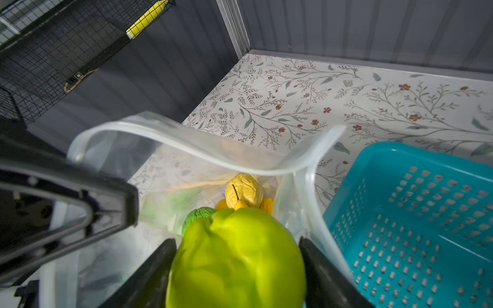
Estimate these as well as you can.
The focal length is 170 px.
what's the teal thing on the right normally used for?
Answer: Storing or carrying items
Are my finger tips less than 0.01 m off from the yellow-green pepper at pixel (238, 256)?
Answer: No.
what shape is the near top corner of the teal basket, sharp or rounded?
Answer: The corner of the teal basket is rounded.
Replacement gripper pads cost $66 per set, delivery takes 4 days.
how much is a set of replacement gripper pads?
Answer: $66 per set
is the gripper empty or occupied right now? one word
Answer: Occupied
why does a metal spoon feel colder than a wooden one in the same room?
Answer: Metal conducts heat away from your hand faster than wood does.
